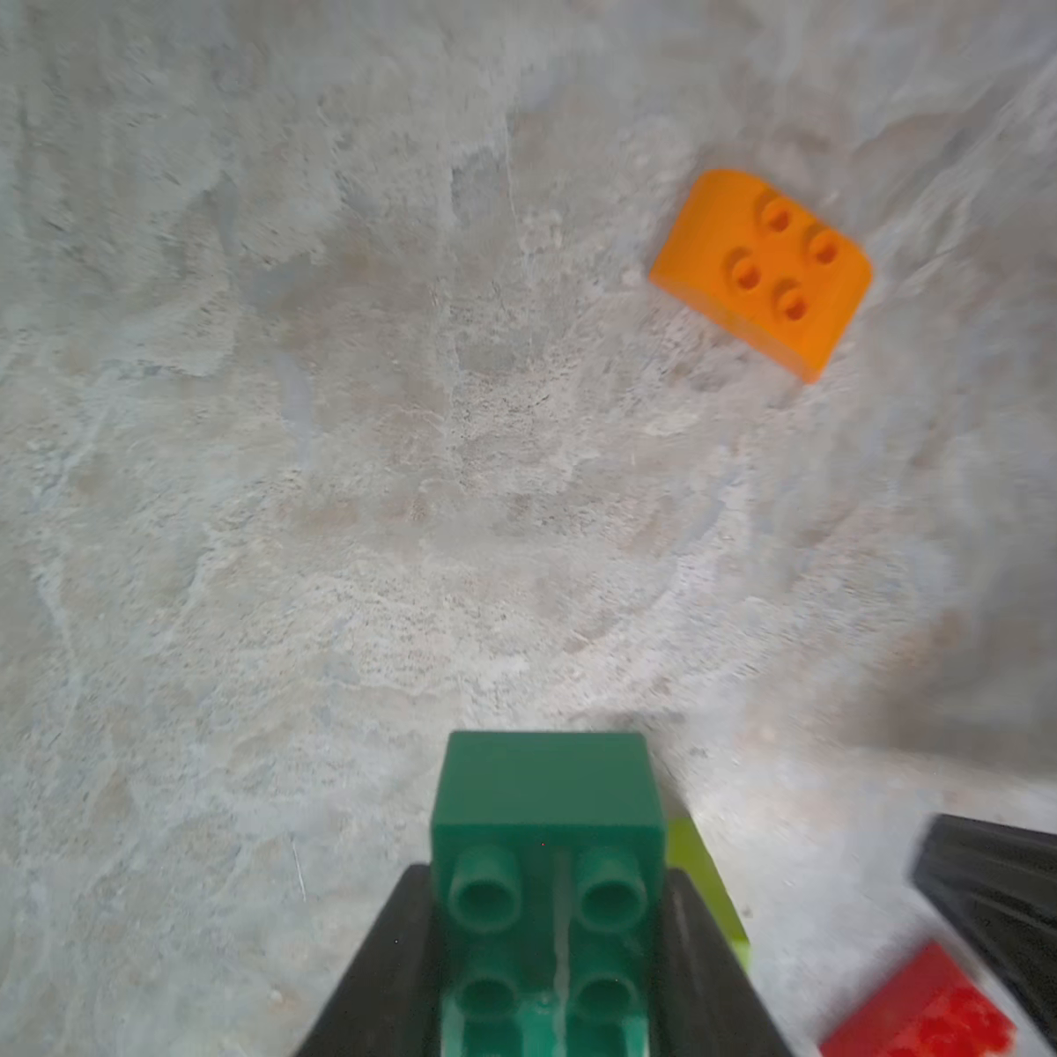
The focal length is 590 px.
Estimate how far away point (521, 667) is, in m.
0.20
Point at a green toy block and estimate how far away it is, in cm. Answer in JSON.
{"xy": [538, 949], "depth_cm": 7.3}
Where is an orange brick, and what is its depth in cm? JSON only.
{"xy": [773, 273], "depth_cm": 16.6}
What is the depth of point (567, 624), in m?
0.20
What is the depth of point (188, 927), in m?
0.22
